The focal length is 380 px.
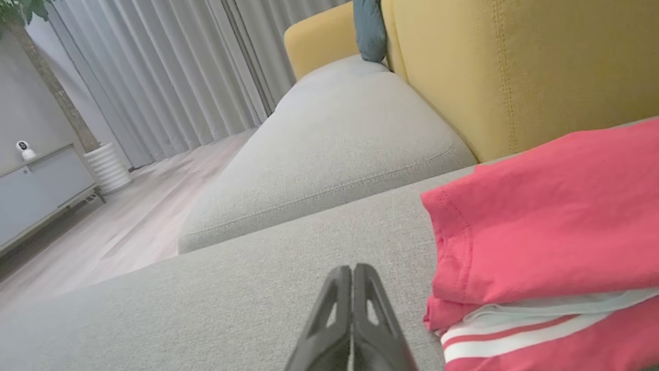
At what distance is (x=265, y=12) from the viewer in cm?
358.8

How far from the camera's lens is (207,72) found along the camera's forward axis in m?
3.77

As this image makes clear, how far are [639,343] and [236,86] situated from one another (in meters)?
3.92

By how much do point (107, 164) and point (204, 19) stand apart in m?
1.50

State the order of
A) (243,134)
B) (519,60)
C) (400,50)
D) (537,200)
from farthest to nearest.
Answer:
(243,134) > (400,50) > (519,60) > (537,200)

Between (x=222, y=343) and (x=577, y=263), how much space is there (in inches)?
9.23

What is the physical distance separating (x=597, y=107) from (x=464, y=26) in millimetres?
212

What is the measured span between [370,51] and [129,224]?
1.61 meters

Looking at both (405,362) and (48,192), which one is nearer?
(405,362)

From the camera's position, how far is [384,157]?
64.8 centimetres

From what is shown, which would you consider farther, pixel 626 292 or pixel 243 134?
pixel 243 134

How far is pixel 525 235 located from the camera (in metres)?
0.20

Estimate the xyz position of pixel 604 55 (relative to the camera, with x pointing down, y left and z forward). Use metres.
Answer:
(-0.162, -0.342, 0.482)

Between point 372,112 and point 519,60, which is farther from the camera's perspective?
point 372,112

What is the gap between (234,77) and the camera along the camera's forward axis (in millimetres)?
3774

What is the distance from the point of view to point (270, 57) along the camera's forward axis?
3.71 m

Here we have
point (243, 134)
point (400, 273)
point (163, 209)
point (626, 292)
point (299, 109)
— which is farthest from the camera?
point (243, 134)

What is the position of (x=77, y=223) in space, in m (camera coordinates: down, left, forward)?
(0.274, 1.780, 2.756)

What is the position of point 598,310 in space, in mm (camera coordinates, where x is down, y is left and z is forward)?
(57, -126, 165)

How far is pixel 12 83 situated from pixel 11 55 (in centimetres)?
24.4

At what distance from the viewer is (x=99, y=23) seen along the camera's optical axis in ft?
12.04

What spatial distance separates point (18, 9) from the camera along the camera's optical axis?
2999 mm

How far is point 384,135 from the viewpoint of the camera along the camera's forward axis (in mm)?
723
